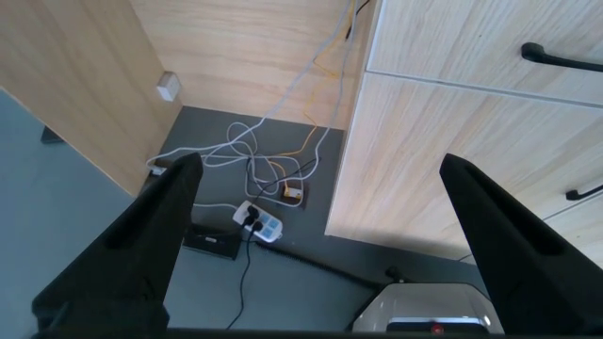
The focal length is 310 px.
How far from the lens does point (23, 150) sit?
1.170 metres

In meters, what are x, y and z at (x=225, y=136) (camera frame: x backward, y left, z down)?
(-1.216, 0.306, -0.143)

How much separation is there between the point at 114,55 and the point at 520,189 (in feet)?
3.532

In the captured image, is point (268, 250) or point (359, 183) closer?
point (359, 183)

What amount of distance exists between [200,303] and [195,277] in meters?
0.082

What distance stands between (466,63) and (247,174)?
0.882 m

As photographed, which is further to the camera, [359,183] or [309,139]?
[309,139]

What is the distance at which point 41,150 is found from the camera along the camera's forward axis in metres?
1.173

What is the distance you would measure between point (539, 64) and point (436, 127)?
0.150 meters

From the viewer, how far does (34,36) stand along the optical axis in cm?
69.7

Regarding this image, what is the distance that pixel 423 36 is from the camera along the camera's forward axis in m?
0.359

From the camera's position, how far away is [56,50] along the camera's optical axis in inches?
29.42

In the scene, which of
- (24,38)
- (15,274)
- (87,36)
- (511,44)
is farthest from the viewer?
(15,274)

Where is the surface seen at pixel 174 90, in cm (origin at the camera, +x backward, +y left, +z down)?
(-115.4, 47.9, -30.2)

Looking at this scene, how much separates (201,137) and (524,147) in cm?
103.6

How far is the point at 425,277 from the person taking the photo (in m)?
1.014

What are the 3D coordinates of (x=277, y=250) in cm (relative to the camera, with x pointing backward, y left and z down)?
(-103.3, 8.9, 25.7)

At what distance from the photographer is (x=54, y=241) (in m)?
1.025

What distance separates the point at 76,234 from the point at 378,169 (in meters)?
1.019

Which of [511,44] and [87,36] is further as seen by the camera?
[87,36]

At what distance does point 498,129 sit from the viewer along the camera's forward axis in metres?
0.466

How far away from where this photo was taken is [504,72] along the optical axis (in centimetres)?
38.1

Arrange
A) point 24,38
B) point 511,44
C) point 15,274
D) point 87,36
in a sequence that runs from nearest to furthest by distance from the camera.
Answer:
point 511,44 → point 24,38 → point 87,36 → point 15,274
